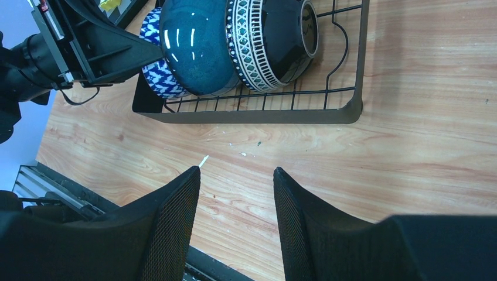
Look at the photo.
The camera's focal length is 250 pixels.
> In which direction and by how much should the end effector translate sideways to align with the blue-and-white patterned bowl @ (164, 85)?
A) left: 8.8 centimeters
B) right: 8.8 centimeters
A
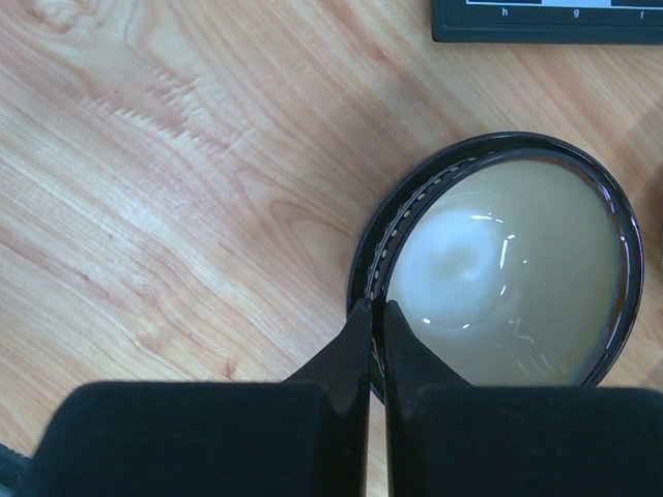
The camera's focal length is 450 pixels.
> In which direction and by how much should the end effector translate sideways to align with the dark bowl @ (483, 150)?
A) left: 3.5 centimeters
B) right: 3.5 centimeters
B
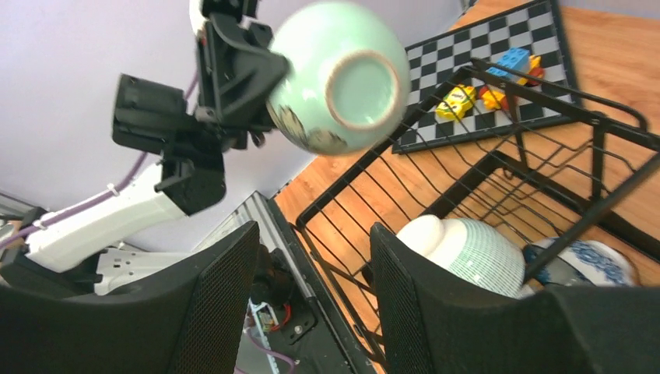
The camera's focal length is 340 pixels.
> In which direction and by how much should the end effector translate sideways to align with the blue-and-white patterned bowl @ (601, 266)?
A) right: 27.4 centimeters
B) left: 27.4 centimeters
A
